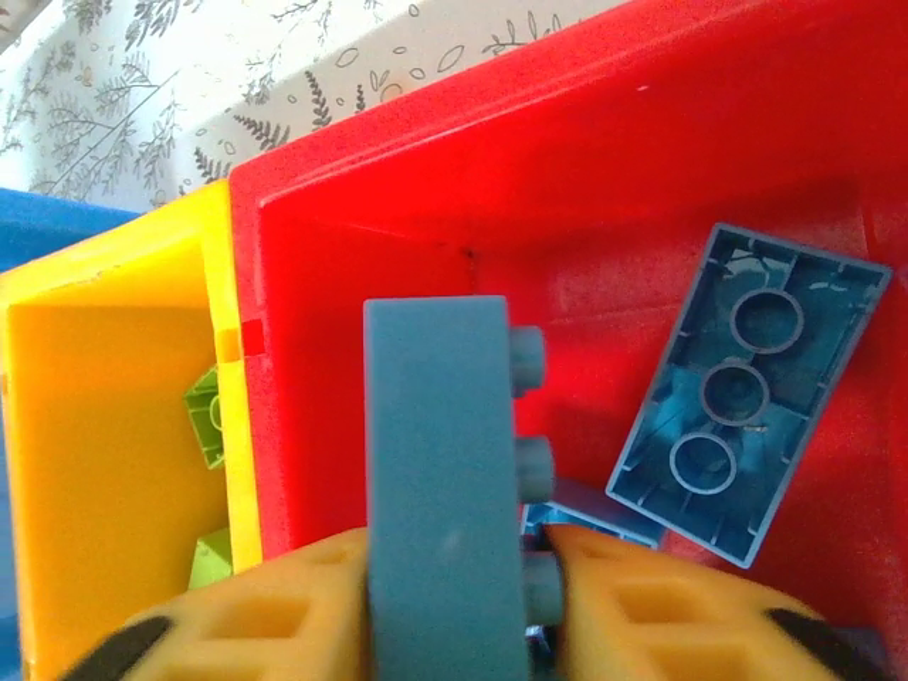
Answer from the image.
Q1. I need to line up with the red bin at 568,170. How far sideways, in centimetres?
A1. 1.9 centimetres to the right.

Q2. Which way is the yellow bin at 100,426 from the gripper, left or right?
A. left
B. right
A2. A.

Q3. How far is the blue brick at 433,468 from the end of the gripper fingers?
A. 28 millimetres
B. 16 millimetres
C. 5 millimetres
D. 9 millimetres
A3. A.

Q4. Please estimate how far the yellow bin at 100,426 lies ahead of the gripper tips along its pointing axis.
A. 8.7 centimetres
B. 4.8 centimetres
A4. A.

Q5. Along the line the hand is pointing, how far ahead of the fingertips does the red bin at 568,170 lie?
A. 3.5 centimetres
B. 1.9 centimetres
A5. A.

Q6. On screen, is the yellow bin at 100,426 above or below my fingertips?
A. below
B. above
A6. B.

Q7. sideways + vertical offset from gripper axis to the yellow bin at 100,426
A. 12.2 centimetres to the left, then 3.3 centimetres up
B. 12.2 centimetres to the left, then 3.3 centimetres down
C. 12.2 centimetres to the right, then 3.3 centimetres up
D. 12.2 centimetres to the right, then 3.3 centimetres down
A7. B.

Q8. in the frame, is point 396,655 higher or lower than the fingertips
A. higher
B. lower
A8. B.

